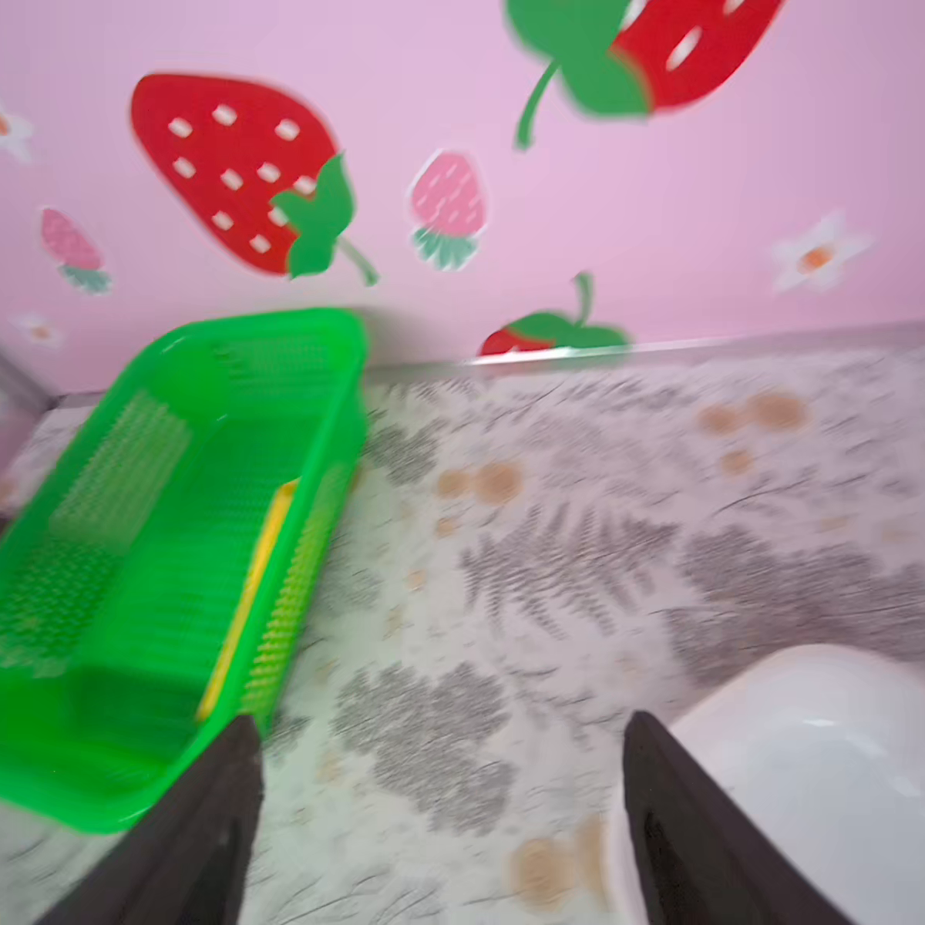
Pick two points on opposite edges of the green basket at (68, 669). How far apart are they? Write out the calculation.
Actual size ≈ 38.3 cm
Edges: (52, 817), (227, 318)
Size in the image = √((227 - 52)² + (817 - 318)²) = 529 px
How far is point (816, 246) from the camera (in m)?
0.387
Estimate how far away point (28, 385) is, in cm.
71.3
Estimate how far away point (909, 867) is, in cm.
23.6
